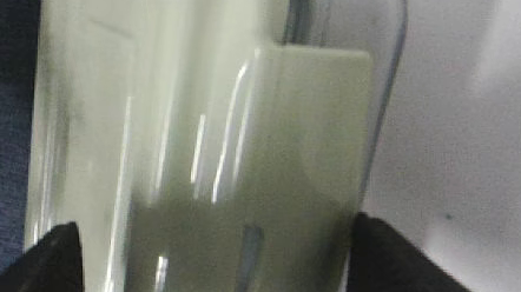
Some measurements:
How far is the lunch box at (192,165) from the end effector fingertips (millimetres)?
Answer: 24 millimetres
